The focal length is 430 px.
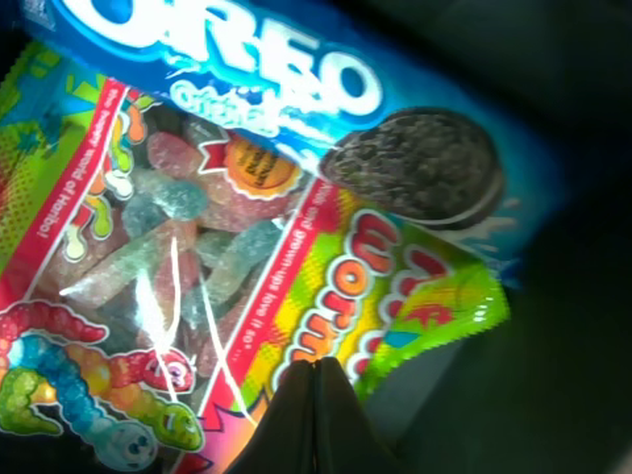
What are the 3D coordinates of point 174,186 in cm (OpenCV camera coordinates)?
(-4.3, -1.5, 12.9)

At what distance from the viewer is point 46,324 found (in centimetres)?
12.6

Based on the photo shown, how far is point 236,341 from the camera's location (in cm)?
13.2

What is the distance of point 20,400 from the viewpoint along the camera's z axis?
0.12 m

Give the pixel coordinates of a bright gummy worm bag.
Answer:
(128, 290)

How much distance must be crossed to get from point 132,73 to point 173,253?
52 millimetres

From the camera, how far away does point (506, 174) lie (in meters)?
0.11

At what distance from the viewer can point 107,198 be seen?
128 millimetres

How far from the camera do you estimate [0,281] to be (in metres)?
0.12

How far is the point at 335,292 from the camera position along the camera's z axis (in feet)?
0.43

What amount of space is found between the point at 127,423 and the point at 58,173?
7.9cm

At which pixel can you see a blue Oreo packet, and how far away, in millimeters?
(246, 66), 104 millimeters

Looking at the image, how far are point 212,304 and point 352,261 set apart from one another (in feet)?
0.15

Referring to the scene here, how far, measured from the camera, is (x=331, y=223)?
0.13 meters

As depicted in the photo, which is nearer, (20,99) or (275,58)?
(275,58)

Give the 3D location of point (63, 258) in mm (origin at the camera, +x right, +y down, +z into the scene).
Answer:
(-76, 7, 126)

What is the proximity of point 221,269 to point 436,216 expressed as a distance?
6.5cm

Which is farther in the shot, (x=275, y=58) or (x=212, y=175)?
(x=212, y=175)
